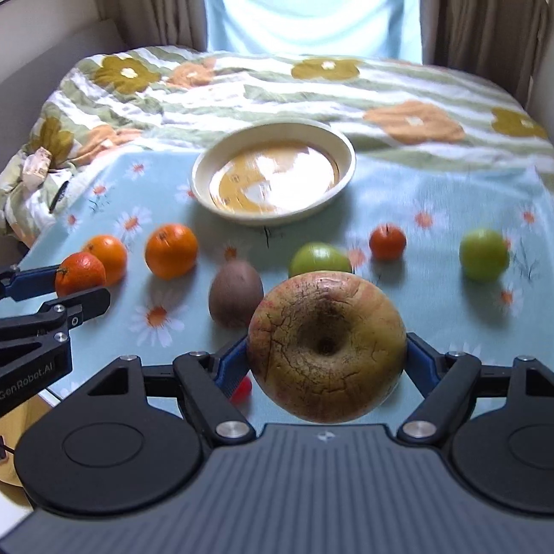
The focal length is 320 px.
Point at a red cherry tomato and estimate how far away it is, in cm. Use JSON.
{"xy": [388, 239], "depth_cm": 29.7}
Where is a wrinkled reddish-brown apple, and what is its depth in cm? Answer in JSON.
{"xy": [326, 337], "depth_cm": 11.4}
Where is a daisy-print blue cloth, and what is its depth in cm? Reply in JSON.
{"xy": [528, 312], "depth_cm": 27.1}
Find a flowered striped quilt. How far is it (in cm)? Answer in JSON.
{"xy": [161, 96], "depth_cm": 98.6}
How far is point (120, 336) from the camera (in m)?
0.264
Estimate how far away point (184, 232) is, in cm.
29.2
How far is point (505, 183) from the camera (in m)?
0.396
